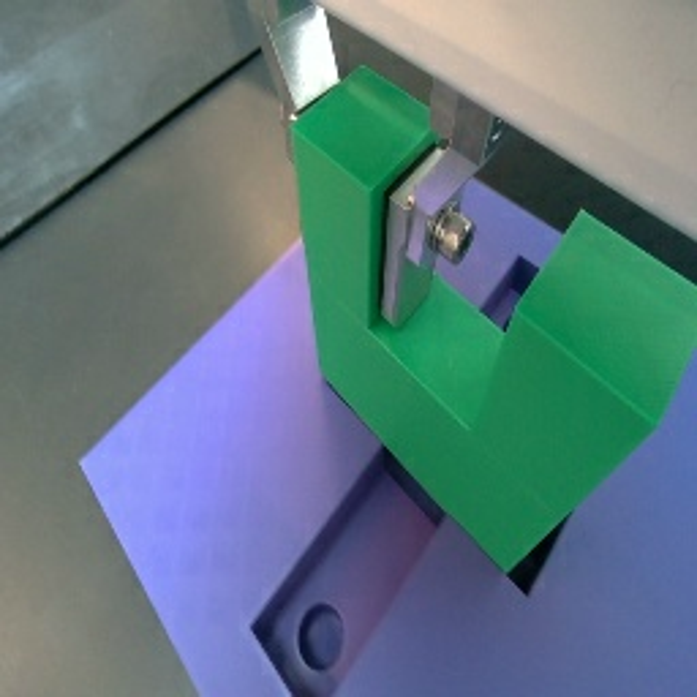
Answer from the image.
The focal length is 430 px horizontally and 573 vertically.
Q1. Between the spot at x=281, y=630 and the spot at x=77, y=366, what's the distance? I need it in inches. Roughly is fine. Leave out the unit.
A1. 8

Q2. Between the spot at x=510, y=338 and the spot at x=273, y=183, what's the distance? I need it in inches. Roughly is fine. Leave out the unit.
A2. 11

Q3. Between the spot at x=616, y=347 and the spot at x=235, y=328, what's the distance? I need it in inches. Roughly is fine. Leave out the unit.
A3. 7

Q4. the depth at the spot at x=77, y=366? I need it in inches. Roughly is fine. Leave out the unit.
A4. 11

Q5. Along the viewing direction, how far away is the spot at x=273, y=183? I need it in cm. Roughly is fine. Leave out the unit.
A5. 35

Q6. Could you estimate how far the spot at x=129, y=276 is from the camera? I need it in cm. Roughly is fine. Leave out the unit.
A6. 32

